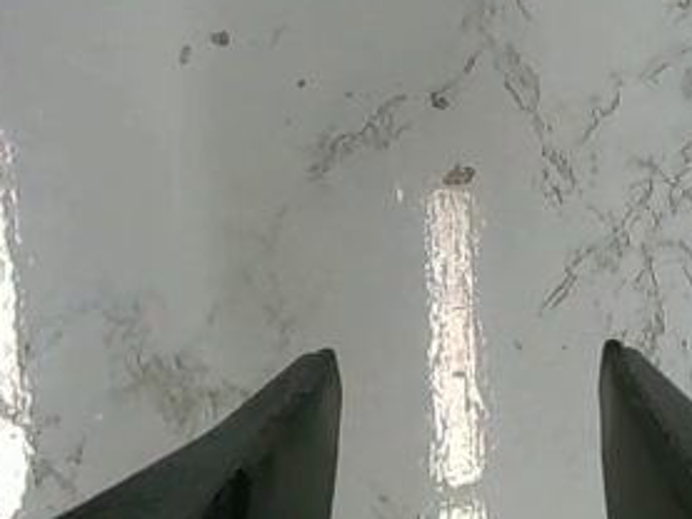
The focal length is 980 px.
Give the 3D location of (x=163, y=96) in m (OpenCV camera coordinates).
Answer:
(-0.053, -0.049, 0.301)

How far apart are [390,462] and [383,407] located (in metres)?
0.019

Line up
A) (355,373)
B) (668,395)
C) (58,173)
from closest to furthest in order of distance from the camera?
(668,395)
(58,173)
(355,373)

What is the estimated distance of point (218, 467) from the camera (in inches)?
3.97

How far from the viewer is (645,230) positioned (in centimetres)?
33.5

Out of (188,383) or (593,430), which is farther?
(593,430)

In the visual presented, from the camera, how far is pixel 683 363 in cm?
34.3

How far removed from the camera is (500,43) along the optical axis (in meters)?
0.319

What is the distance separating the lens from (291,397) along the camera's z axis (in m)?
0.124

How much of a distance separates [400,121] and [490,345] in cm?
8.1

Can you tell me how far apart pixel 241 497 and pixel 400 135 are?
23.2 centimetres

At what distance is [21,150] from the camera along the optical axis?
0.969 ft

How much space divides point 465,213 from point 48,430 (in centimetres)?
14.5

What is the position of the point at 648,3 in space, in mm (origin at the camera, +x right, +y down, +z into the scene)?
(104, -89, 327)

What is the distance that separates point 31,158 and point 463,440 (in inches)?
6.38

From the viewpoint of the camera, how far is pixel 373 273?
319 millimetres

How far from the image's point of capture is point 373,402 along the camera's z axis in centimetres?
32.3

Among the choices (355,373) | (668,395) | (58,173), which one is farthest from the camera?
(355,373)

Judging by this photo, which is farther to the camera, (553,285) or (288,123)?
(553,285)

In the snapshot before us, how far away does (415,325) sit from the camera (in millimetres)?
323

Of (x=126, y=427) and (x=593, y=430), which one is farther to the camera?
(x=593, y=430)

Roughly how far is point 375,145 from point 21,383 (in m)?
0.128

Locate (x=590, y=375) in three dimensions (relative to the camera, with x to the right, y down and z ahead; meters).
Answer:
(0.086, 0.041, 0.337)
